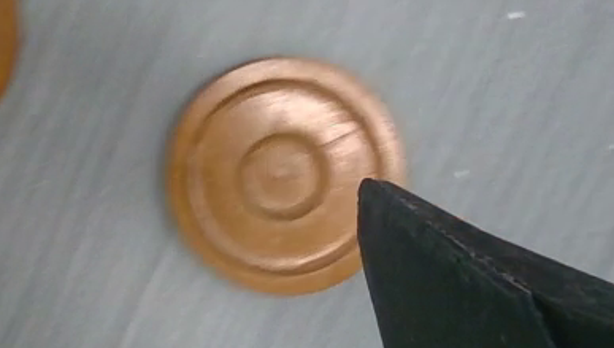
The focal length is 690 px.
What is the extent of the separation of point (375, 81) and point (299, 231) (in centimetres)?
7.8

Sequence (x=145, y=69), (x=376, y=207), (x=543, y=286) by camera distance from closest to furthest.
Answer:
(x=543, y=286)
(x=376, y=207)
(x=145, y=69)

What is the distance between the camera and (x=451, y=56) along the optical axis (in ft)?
1.101

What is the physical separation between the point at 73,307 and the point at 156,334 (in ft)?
0.136

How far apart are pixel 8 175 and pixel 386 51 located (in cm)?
18.6

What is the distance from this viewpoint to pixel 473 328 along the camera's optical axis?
0.102 m

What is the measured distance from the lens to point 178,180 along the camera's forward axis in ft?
1.013

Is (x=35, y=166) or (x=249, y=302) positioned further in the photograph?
(x=249, y=302)

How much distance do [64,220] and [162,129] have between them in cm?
6.4

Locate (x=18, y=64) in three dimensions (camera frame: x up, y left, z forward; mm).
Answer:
(50, 132, 295)

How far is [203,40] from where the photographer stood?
312 millimetres

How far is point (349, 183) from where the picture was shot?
1.073ft

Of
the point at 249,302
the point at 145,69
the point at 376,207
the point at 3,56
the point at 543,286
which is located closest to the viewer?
the point at 543,286

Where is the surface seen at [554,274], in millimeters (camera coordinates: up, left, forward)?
(-13, -32, 101)

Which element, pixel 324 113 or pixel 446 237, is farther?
pixel 324 113

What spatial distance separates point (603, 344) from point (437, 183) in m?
0.270

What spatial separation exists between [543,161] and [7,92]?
25.4 cm

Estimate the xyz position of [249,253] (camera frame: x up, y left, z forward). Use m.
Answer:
(-0.036, 0.027, 0.322)

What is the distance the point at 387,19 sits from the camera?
32.7 centimetres

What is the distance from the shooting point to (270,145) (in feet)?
1.047

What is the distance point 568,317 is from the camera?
0.268 ft

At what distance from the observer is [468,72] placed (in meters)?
0.338

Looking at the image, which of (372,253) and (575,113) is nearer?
(372,253)
